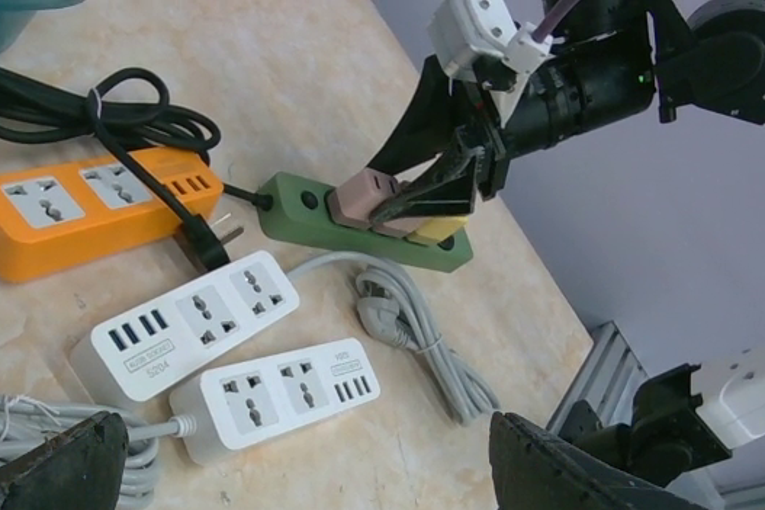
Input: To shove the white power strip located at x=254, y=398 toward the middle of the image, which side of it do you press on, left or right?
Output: left
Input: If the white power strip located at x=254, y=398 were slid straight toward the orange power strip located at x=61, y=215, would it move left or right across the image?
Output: left
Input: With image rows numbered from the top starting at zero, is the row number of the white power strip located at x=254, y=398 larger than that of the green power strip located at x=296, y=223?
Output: yes
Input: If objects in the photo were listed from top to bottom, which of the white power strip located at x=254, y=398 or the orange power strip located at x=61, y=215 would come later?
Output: the white power strip
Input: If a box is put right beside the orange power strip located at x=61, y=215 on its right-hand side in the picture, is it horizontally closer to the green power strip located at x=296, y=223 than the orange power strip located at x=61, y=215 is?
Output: yes
